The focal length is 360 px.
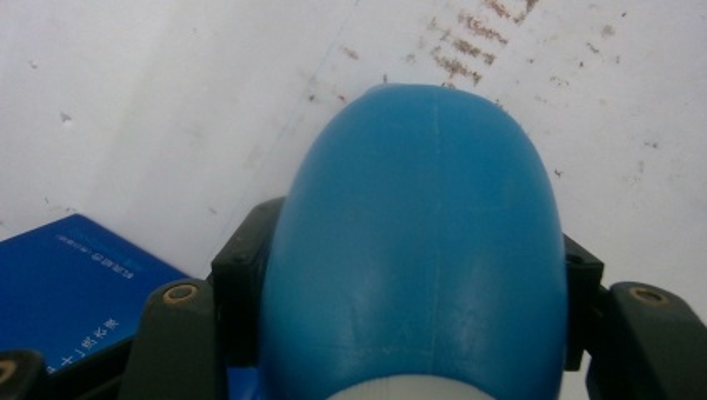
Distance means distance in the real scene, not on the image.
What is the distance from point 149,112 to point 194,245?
0.287 ft

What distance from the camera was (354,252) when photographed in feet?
0.227

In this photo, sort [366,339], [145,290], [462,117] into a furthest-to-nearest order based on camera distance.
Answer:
1. [145,290]
2. [462,117]
3. [366,339]

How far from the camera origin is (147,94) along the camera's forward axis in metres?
0.211

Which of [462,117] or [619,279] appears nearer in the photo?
[462,117]

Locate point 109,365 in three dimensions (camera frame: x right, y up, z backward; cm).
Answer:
(-4.5, -3.1, -6.7)

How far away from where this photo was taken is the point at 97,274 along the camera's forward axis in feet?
0.670

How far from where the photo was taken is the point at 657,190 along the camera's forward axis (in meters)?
0.211

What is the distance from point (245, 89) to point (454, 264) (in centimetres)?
17.8

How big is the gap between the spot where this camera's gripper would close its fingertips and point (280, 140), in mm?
122

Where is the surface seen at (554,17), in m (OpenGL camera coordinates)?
(0.105, 0.096, -0.187)

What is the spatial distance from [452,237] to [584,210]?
191mm

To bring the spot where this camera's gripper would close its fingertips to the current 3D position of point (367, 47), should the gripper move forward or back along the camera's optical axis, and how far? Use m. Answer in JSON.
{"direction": "forward", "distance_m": 0.083}

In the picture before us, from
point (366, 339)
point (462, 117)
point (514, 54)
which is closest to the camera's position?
point (366, 339)

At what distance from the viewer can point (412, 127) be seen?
0.270 feet

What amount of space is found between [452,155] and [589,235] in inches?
7.57

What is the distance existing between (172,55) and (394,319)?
0.206m

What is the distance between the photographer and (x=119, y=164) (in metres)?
0.225

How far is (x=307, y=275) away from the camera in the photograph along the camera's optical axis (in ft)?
0.230

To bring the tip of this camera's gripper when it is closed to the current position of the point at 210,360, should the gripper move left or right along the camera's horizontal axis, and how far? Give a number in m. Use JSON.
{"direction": "left", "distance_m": 0.031}

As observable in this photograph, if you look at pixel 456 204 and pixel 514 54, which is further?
pixel 514 54

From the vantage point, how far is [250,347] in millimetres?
79

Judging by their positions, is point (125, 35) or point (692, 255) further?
point (692, 255)

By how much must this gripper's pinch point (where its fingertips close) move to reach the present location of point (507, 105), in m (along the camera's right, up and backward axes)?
(0.077, 0.061, -0.088)

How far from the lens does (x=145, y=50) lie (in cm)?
20.4

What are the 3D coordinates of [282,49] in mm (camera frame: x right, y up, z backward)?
(-39, 84, -199)

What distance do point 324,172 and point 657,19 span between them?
8.36 inches
